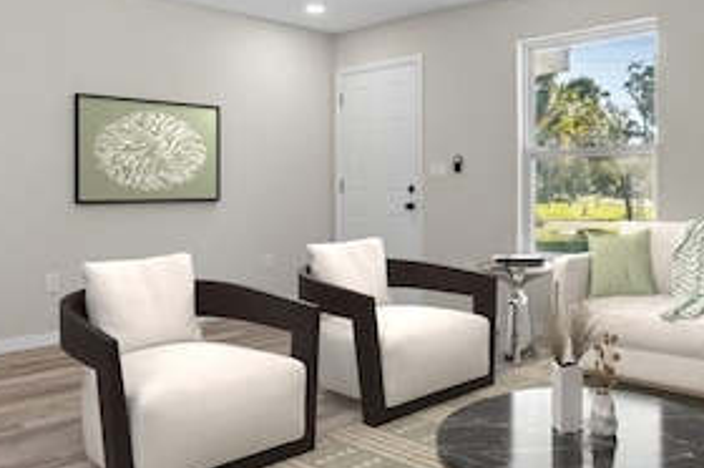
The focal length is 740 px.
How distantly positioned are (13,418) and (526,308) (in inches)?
114

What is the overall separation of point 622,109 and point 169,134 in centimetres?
328

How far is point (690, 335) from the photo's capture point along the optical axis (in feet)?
11.2

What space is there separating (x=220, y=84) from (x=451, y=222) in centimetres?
215

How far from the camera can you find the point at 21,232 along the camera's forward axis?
495 centimetres

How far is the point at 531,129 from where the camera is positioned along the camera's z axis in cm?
529

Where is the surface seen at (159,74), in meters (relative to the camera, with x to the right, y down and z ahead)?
(-1.43, -1.21, 5.57)

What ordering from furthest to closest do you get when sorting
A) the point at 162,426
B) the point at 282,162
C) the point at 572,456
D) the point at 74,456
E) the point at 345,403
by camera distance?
the point at 282,162, the point at 345,403, the point at 74,456, the point at 162,426, the point at 572,456

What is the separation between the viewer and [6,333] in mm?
4911

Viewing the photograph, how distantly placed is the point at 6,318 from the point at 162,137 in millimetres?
1654

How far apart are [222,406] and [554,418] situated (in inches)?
46.7

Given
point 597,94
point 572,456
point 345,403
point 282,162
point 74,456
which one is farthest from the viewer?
point 282,162

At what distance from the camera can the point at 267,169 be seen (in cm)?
632

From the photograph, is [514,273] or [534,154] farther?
[534,154]

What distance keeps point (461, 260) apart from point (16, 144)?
3231 mm

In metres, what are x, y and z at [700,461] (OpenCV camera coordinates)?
(0.94, 0.61, 1.96)

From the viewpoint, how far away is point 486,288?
3.93 metres

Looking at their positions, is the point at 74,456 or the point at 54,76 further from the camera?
the point at 54,76

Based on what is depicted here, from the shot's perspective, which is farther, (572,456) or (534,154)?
(534,154)

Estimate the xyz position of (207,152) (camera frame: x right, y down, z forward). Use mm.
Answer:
(-1125, -653, 5847)

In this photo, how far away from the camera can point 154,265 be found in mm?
3164

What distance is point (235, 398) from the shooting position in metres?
2.75

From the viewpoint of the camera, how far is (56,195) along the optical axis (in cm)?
511
